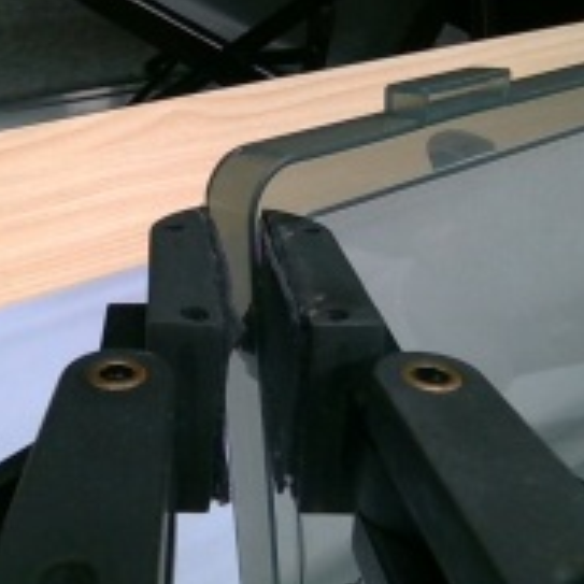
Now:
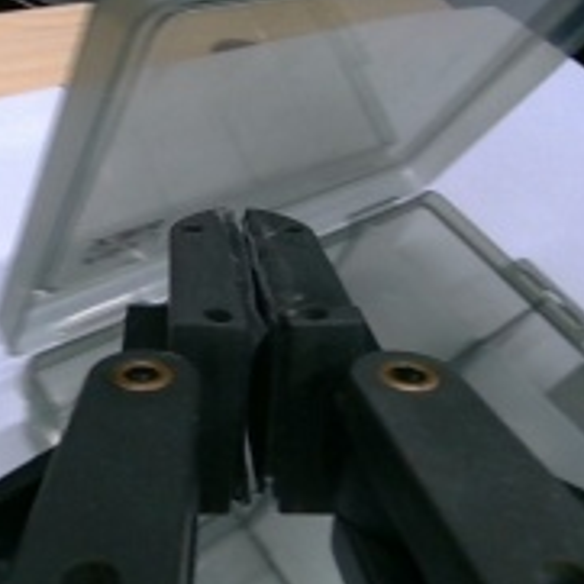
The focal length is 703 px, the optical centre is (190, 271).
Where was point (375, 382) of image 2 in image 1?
on the gripper
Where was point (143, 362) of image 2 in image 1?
on the gripper
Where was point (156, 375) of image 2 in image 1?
on the gripper
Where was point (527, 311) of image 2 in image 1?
out of view
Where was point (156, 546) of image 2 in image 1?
on the gripper
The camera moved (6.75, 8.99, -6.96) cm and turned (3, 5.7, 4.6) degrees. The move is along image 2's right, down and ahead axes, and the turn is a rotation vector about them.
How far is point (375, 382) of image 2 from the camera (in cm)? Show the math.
Same point in image 1: it moves with the camera, so can't triangulate
Depth by eye ≈ 7.4 cm
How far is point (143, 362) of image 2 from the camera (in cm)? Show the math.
Same point in image 1: it moves with the camera, so can't triangulate
Depth by eye ≈ 7.7 cm
